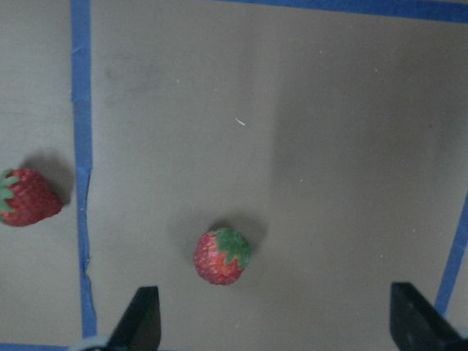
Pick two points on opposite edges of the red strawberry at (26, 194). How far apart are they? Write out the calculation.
Real size ≈ 3.0 cm
Edges: (18, 226), (33, 171)
Apparent size = √((33 − 18)² + (226 − 171)²) = 57 px
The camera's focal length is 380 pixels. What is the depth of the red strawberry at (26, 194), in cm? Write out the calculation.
Depth = focal length × real size ÷ apparent size = 380 × 3.0 ÷ 57 = 20.0 cm
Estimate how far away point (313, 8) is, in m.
0.20
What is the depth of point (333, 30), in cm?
20.0
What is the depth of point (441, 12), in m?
0.20
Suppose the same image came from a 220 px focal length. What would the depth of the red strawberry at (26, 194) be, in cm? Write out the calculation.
Depth = focal length × real size ÷ apparent size = 220 × 3.0 ÷ 57 = 11.6 cm
